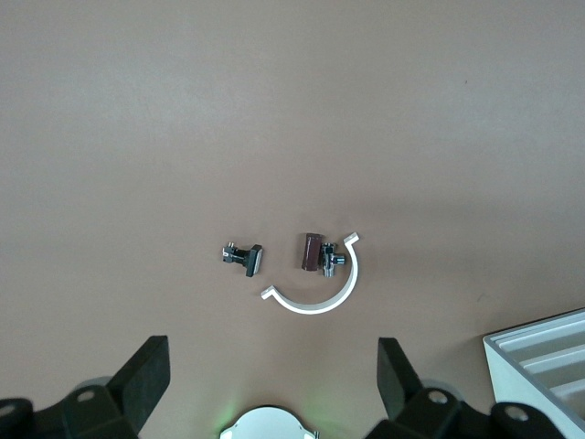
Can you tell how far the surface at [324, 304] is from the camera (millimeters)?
640 mm
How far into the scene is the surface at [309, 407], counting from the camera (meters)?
0.697 m
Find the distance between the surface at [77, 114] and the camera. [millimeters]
566 mm
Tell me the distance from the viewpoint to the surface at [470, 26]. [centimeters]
55.4 cm
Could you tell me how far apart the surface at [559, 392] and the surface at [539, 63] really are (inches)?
20.1 in
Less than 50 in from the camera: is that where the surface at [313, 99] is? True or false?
True
